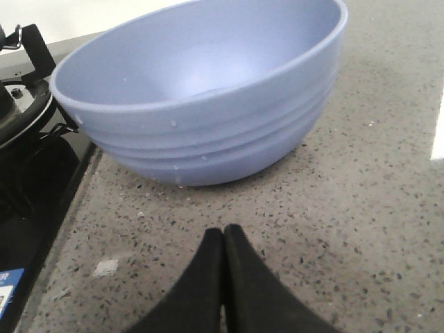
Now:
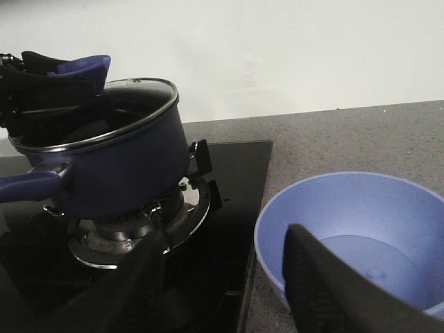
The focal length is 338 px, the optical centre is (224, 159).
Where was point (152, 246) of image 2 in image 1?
on the gripper
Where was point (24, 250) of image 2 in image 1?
out of view
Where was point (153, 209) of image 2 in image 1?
out of view
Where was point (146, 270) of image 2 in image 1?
on the gripper
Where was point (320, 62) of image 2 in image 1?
out of view
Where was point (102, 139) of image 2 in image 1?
out of view
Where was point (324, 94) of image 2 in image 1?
out of view
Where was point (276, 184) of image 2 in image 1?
hidden
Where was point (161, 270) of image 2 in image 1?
on the gripper
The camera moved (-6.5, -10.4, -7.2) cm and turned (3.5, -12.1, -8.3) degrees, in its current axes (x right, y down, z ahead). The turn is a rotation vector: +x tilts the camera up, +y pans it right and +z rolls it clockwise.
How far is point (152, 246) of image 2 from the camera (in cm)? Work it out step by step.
Same point in image 1: it moves with the camera, so can't triangulate
Estimated depth ≈ 9.8 cm
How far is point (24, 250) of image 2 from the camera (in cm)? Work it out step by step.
Same point in image 1: out of view, so can't triangulate
Estimated depth ≈ 41.4 cm
